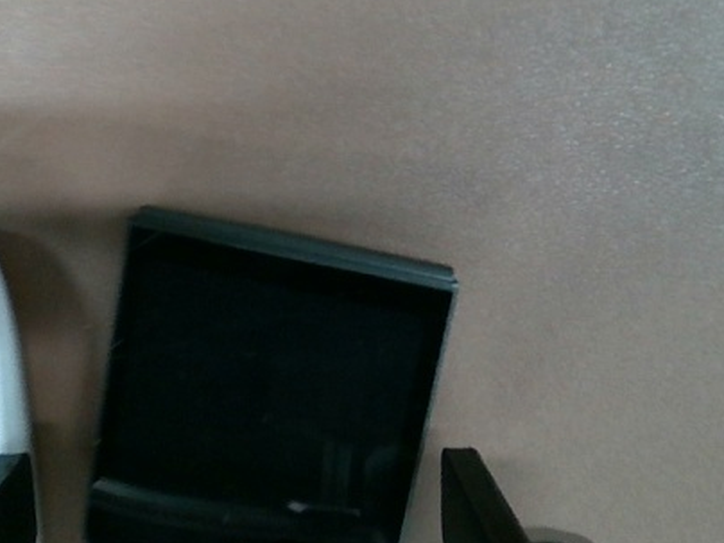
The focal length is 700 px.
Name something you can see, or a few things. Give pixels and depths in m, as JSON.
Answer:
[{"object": "phone", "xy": [271, 407], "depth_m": 0.150}]

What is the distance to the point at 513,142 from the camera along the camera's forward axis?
15.8 centimetres

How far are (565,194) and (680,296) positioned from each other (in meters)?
0.03

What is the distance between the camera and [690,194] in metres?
0.16

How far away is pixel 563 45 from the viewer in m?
0.15

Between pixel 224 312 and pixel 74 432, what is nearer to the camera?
pixel 224 312

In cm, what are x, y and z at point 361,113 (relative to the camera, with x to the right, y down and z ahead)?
(0.0, -3.6, 15.7)

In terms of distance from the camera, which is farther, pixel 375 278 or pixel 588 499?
pixel 588 499

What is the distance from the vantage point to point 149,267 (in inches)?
5.65

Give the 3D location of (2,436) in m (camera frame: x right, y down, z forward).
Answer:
(-0.079, 0.036, 0.148)

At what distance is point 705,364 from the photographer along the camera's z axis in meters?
0.16

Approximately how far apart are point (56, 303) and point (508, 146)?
113mm

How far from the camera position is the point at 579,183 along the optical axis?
0.521ft

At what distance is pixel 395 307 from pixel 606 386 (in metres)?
0.05

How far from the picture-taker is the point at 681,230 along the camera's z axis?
6.28 inches

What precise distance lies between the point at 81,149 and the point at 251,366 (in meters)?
0.07

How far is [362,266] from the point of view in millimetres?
144
